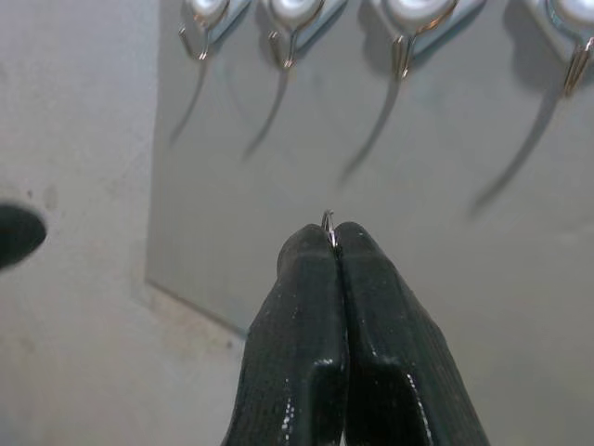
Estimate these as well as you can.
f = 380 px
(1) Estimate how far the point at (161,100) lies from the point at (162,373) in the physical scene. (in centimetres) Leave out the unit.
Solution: 22.8
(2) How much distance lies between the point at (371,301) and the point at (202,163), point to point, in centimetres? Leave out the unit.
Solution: 19.6
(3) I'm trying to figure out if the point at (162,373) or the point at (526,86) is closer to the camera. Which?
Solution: point at (526,86)
